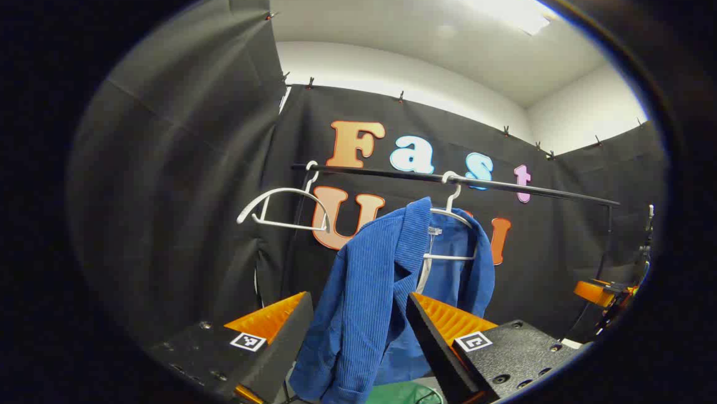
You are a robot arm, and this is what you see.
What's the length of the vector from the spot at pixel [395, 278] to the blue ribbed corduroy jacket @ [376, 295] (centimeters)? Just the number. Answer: 4.9
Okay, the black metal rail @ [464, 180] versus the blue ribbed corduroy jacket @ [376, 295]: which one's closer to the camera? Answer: blue ribbed corduroy jacket
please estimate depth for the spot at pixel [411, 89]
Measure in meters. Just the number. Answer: 1.571
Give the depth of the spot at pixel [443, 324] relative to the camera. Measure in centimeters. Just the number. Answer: 9.0
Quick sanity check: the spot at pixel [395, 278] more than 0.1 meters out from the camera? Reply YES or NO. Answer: YES.
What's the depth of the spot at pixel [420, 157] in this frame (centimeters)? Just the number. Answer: 94.0
